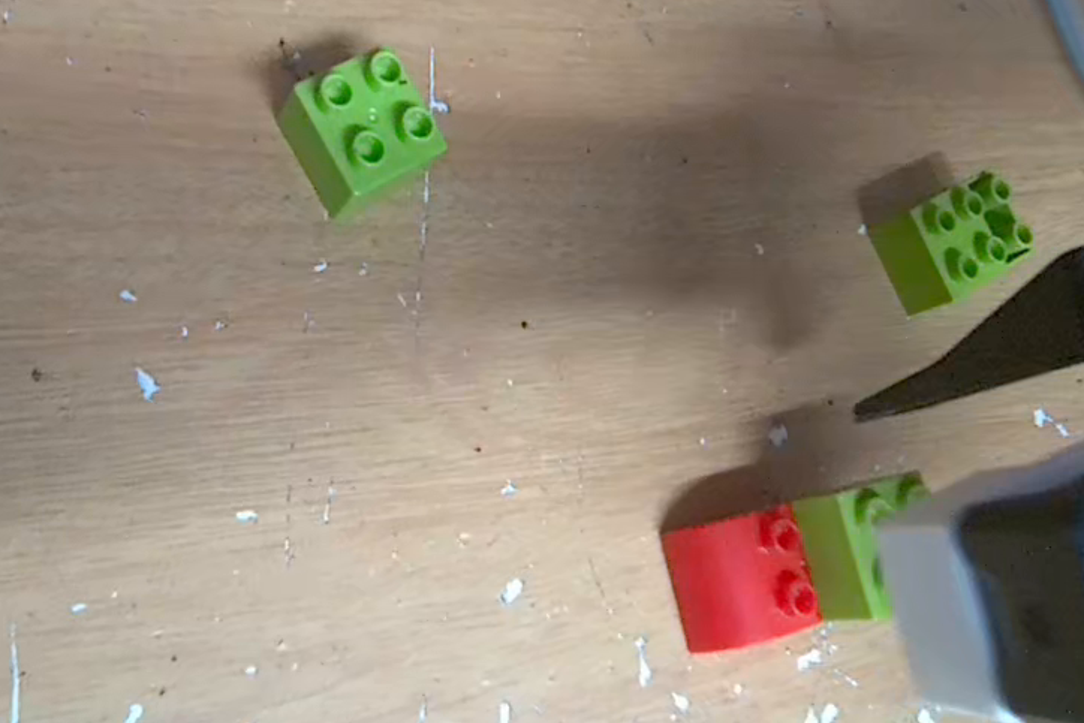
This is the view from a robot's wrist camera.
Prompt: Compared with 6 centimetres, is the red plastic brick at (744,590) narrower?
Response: yes

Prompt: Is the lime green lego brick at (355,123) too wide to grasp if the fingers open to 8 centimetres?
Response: no

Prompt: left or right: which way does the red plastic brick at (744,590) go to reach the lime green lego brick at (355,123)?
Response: left

